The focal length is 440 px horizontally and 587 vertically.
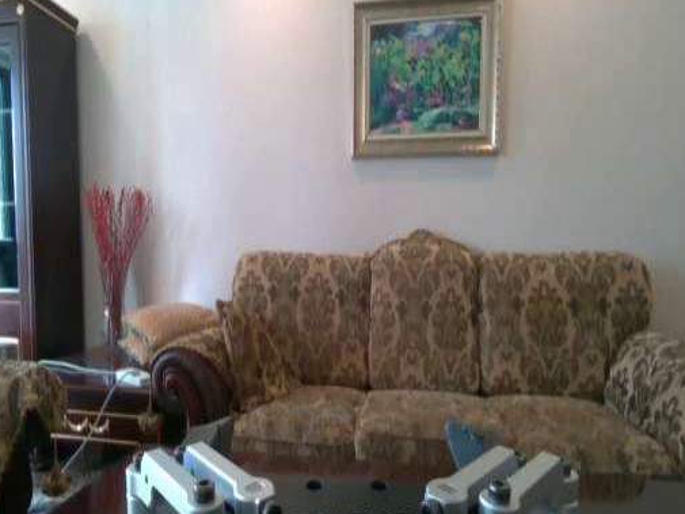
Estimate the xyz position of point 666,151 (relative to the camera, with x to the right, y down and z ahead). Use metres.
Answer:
(1.665, -0.405, 2.400)

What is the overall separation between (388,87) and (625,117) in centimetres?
124.1

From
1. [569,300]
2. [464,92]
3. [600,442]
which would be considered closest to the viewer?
[600,442]

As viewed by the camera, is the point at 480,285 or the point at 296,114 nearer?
the point at 480,285

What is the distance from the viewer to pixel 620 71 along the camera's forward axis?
7.968 ft

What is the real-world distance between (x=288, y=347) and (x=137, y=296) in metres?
1.17

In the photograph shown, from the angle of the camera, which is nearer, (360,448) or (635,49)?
(360,448)

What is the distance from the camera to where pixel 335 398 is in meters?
1.99

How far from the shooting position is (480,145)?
2501 millimetres

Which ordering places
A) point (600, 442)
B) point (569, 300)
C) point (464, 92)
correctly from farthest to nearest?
point (464, 92) → point (569, 300) → point (600, 442)

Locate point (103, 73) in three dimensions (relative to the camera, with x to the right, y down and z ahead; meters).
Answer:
(-1.552, -0.891, 2.796)

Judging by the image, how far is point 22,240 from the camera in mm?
2389

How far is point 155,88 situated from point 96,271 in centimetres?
97.4

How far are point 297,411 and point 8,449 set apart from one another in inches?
38.61

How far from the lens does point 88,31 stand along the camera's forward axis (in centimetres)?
280.7

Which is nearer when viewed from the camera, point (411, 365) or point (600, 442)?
point (600, 442)

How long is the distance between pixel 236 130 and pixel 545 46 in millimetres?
1767

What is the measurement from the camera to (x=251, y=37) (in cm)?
266.8

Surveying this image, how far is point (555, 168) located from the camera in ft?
8.10

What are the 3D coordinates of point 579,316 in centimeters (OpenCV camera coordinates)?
(110.0, 21.1, 211.4)

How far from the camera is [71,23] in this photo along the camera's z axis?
2735mm

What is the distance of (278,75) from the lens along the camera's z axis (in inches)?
104.36

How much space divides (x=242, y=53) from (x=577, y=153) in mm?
1941
